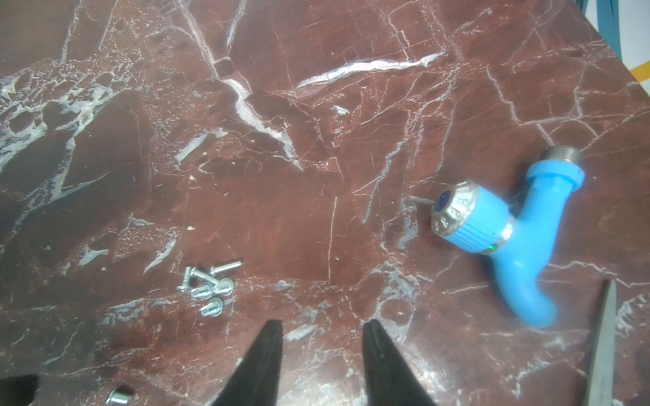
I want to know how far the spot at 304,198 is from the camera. Approximately 18.5 centimetres.
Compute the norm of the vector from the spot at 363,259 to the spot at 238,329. Approximately 10.2 centimetres.
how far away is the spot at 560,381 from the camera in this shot Approximately 14.9 centimetres.
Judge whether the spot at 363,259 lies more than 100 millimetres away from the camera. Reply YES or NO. YES.
